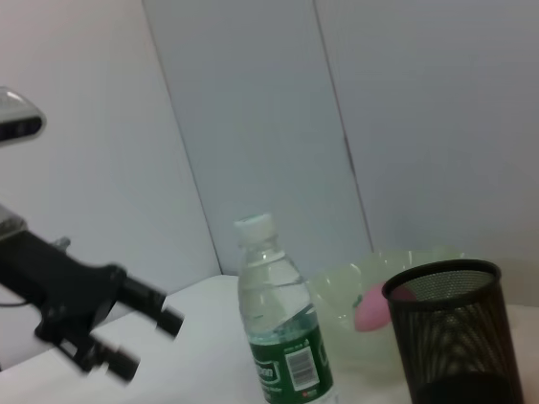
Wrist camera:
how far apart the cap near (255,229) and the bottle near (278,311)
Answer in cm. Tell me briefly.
As the crow flies, the cap near (255,229) to the bottle near (278,311) is 6.7 cm.

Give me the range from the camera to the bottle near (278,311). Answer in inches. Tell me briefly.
The z-distance from the camera to the bottle near (278,311) is 17.7 in.

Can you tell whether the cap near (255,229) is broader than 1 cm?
yes

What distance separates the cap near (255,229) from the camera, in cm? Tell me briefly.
The cap near (255,229) has a depth from the camera of 44.8 cm.

